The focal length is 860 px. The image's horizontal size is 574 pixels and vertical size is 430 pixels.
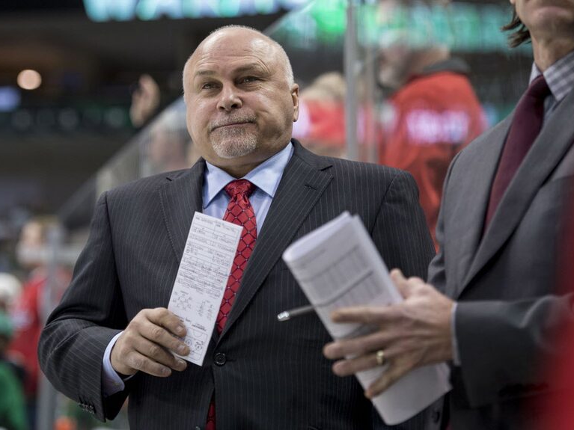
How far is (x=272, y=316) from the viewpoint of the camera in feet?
5.88

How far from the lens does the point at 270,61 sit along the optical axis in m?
2.03

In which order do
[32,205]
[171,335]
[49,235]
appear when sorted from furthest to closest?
1. [32,205]
2. [49,235]
3. [171,335]

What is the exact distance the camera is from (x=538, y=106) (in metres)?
1.46

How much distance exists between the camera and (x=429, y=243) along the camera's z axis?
190 centimetres

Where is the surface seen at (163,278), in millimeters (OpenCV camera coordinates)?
(-271, 139, 1883)

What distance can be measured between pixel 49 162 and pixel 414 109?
53.4ft

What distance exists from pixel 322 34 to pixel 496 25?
777mm

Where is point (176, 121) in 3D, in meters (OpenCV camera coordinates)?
(-0.54, -0.46, 4.21)

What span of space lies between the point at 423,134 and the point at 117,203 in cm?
108

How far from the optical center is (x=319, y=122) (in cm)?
314

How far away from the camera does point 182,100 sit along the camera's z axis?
14.7ft

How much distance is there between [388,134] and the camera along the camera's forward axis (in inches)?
110

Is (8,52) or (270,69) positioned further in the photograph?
(8,52)

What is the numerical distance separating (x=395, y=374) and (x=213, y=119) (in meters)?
0.89

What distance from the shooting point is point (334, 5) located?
2.97 meters

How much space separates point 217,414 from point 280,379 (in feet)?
0.49

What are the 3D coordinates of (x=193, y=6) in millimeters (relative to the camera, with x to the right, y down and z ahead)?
(-1504, -3358, 13823)

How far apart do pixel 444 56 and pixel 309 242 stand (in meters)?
1.63

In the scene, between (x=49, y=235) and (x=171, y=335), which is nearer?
(x=171, y=335)

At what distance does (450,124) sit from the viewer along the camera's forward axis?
2659mm

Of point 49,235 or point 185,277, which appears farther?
point 49,235

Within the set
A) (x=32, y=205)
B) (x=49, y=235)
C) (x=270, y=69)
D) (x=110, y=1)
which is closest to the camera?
(x=270, y=69)
